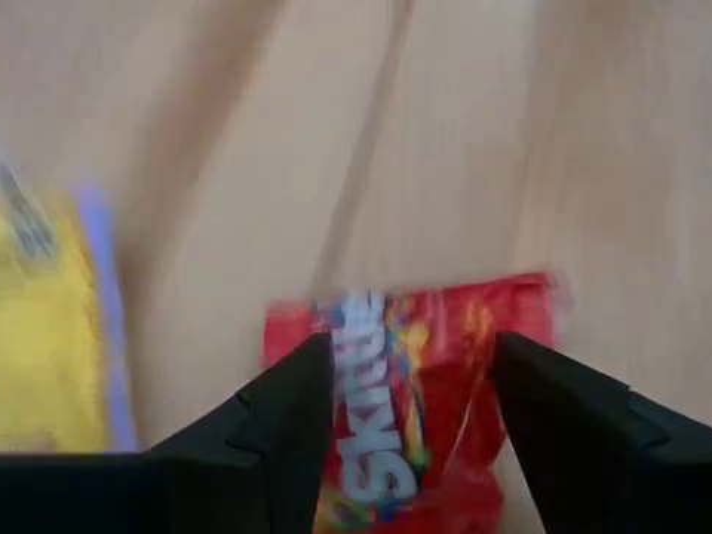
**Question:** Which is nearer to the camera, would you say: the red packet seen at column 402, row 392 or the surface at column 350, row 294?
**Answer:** The red packet seen at column 402, row 392

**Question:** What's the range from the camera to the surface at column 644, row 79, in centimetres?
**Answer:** 17.3 cm

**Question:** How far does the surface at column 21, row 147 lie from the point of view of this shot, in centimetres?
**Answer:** 14.6 cm

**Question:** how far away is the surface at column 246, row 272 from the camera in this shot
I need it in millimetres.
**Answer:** 129 mm

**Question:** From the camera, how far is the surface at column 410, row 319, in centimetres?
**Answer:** 10.8 cm

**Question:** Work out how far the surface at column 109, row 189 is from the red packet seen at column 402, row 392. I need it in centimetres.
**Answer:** 10.3 cm

